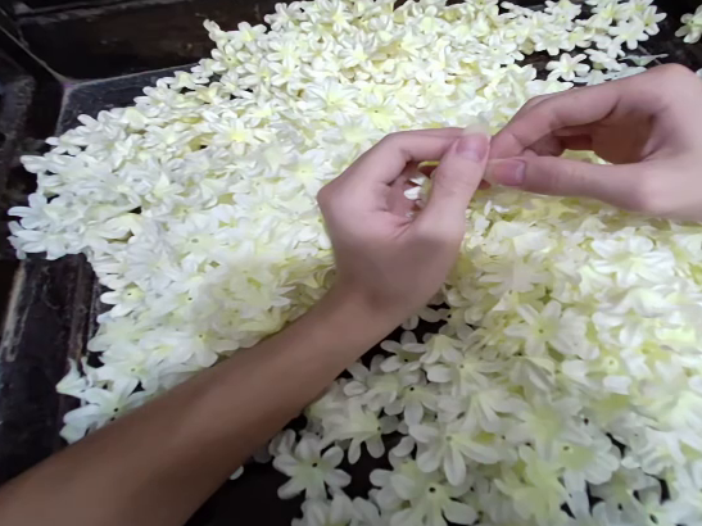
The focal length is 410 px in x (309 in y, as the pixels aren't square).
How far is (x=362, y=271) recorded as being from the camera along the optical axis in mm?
184

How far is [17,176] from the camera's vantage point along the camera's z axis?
333 millimetres

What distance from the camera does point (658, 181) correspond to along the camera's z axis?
0.127 m

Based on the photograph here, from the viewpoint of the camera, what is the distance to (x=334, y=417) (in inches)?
8.17

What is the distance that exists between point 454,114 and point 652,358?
0.203 meters

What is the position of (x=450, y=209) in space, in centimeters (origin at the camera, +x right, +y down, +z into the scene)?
(4.1, -3.0, 16.5)

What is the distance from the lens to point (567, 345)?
6.81 inches

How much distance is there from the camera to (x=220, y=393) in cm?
19.3

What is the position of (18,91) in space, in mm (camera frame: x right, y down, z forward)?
(-259, -182, 360)

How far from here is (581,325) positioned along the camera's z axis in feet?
0.586

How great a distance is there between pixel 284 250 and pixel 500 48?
0.267 metres

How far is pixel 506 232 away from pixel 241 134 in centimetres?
19.5

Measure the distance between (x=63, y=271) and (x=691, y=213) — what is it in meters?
0.353

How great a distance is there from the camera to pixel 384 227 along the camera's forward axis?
173 millimetres

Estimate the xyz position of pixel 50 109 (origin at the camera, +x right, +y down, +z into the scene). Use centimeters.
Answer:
(-24.9, -17.4, 38.0)

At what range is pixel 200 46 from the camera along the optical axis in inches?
14.97
